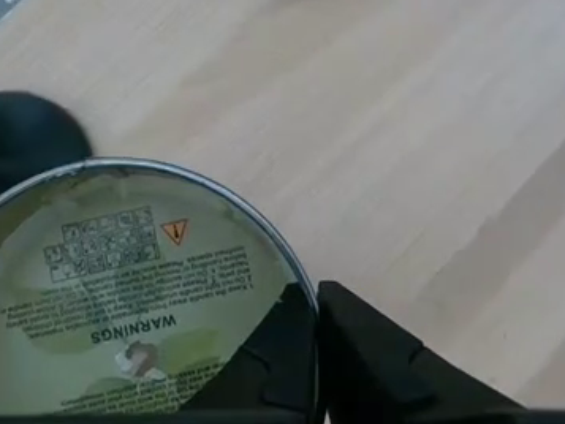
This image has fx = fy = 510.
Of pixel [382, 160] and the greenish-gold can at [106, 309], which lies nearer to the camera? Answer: The greenish-gold can at [106, 309].
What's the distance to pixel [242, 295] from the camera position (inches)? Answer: 4.4 in.
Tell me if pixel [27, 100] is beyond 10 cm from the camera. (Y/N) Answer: Y.
